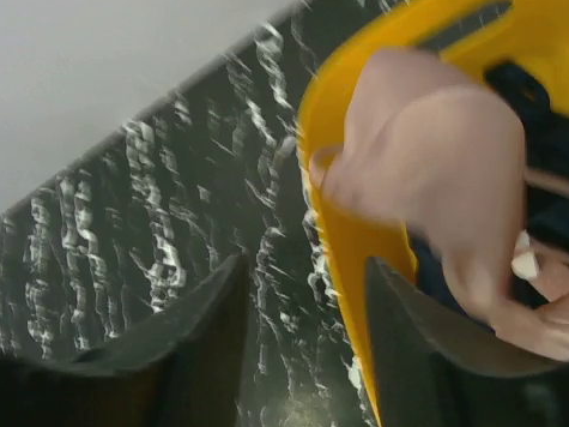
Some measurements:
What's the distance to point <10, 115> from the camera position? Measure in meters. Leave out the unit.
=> 0.519
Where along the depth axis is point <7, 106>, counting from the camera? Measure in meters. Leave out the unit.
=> 0.501
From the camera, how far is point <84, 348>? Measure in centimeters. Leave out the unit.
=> 61.5
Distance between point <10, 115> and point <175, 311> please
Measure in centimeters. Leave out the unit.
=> 51.6
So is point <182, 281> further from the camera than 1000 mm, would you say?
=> nope
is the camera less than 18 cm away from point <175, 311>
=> yep
